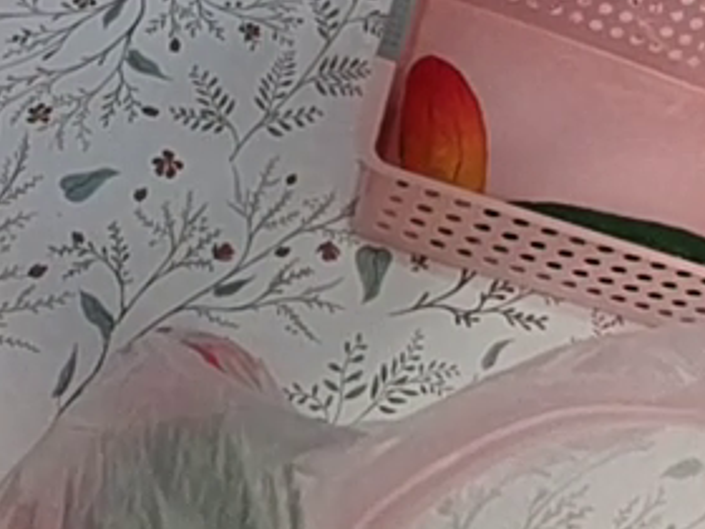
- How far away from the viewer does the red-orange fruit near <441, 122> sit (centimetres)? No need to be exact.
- 45cm
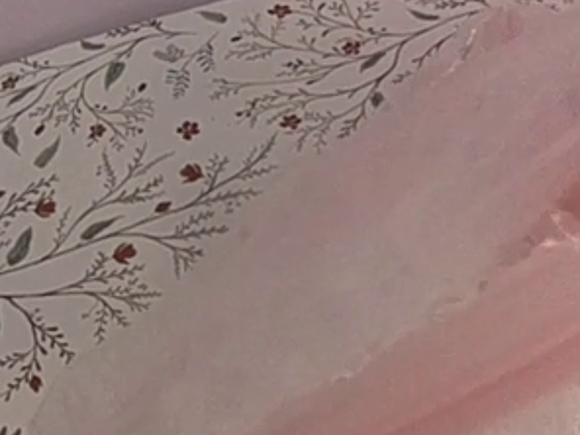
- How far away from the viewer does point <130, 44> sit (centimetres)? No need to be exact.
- 54cm
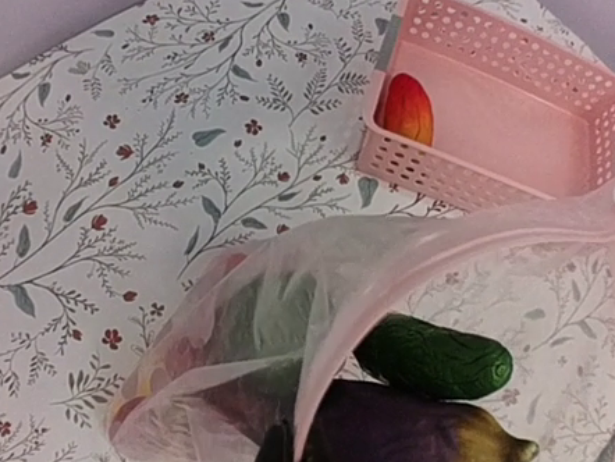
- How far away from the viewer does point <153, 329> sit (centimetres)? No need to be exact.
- 37cm
